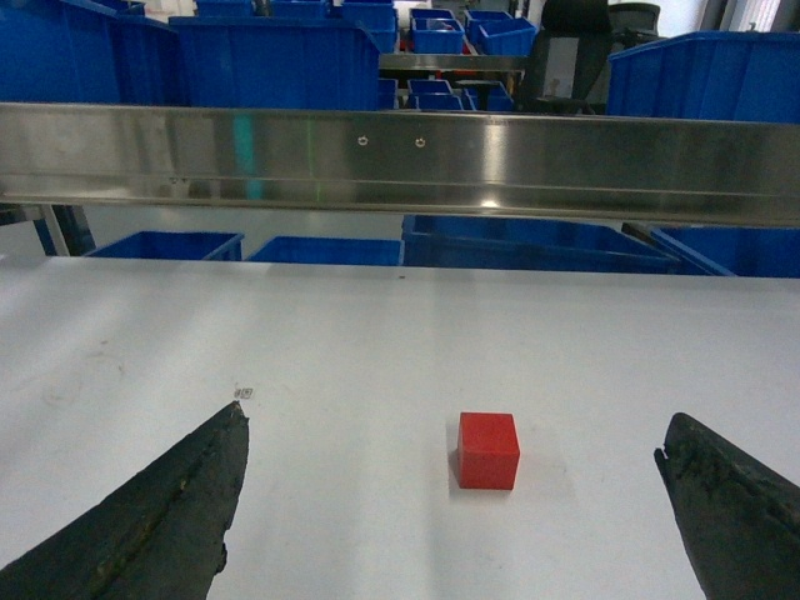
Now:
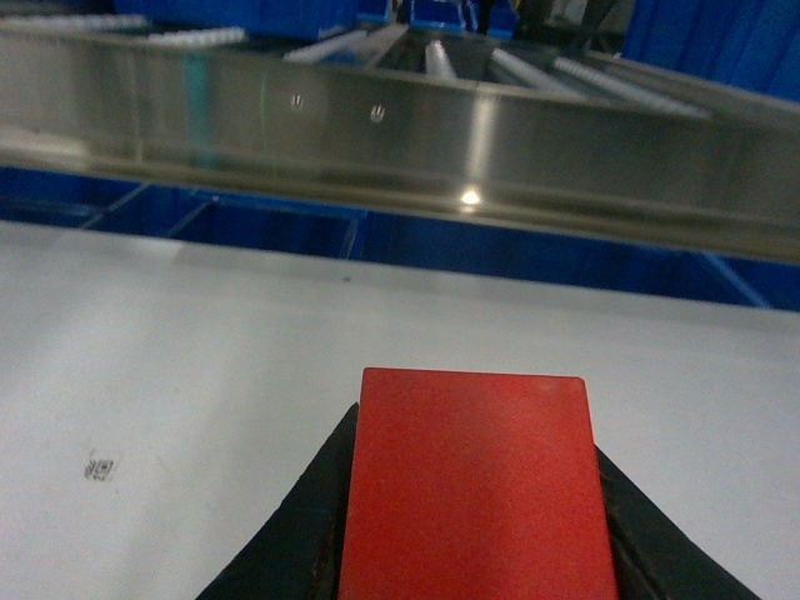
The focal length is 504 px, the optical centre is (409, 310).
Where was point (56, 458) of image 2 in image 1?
[213, 388]
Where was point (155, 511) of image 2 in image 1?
[289, 413]
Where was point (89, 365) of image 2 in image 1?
[221, 337]
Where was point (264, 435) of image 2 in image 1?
[357, 370]
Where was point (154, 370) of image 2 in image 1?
[268, 338]
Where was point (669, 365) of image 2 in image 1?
[669, 317]
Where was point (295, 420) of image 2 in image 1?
[378, 361]
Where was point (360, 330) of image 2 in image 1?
[418, 307]
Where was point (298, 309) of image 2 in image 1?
[367, 297]
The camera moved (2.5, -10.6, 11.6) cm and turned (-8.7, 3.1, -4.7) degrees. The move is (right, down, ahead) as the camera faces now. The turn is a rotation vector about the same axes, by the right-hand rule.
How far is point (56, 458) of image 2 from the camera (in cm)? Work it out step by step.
Same point in image 1: (213, 388)
Lens distortion: small
Without the rotation = (213, 388) rotated by (8.7, -3.1, 4.7) degrees = (180, 294)
Shift in y = 294 − 458 = -164 px
Pixels from centre = 294 − 310 = -16 px
Depth = (focal length × move down − pixels from centre × move ahead) ÷ shift = (504 × (-10.6) − (-16) × 11.6) ÷ (-164) = (-5342.4 − (-185.6)) ÷ (-164) = -5156.8 ÷ (-164) = 31.4 cm
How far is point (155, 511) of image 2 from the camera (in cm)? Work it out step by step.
Same point in image 1: (289, 413)
Lens distortion: small
Without the rotation = (289, 413) rotated by (8.7, -3.1, 4.7) degrees = (257, 325)
Shift in y = 325 − 511 = -186 px
Pixels from centre = 325 − 310 = 15 px
Depth = (focal length × move down − pixels from centre × move ahead) ÷ shift = (504 × (-10.6) − 15 × 11.6) ÷ (-186) = (-5342.4 − 174) ÷ (-186) = -5516.4 ÷ (-186) = 29.7 cm
